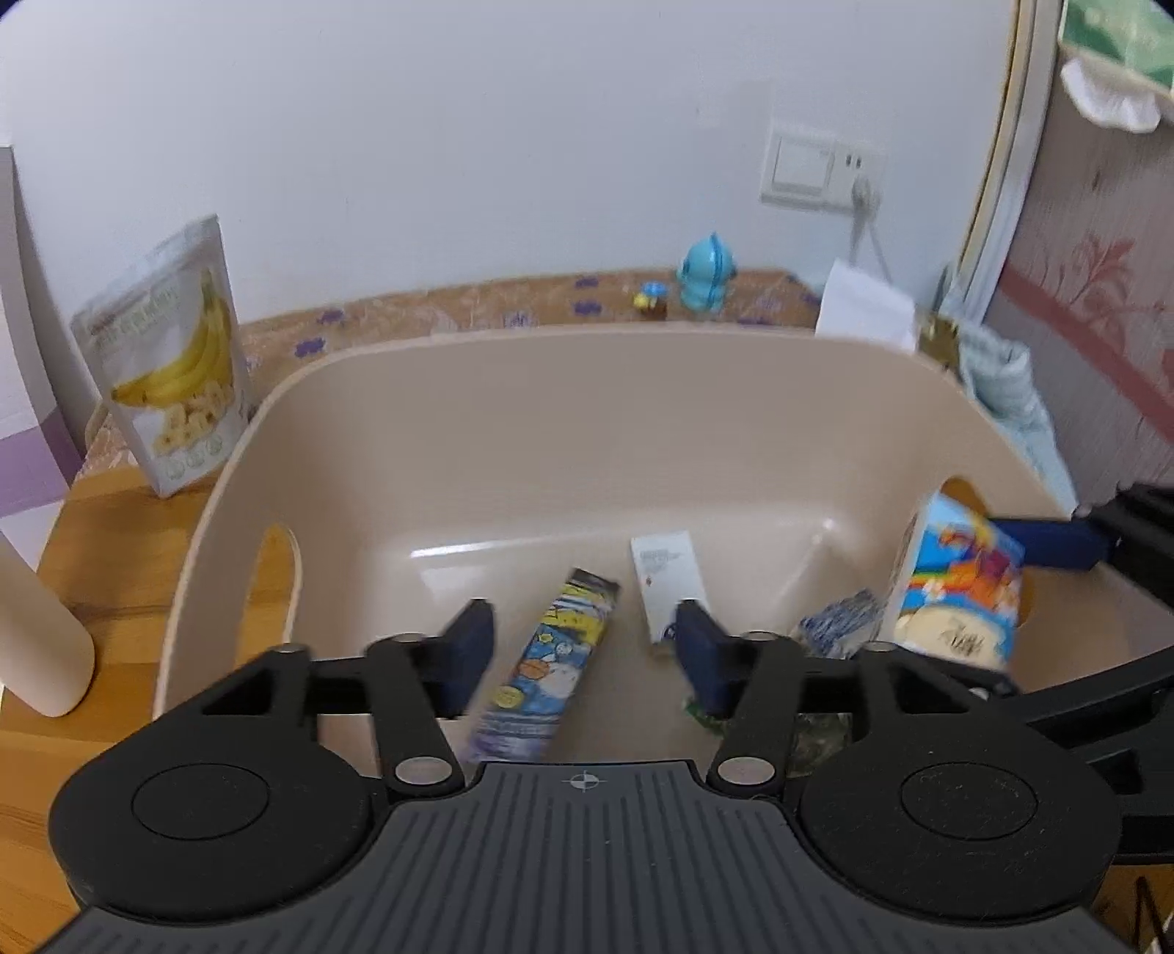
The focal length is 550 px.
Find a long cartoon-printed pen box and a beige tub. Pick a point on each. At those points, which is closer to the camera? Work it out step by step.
Long cartoon-printed pen box: pixel (519, 723), depth ≈ 19.2 cm
Beige tub: pixel (430, 475), depth ≈ 24.7 cm
Depths: 19.2 < 24.7
Closer: long cartoon-printed pen box
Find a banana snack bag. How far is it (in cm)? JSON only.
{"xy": [156, 339], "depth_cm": 24.4}
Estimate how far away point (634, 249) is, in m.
0.535
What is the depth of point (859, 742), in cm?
6.1
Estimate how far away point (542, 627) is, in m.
0.221
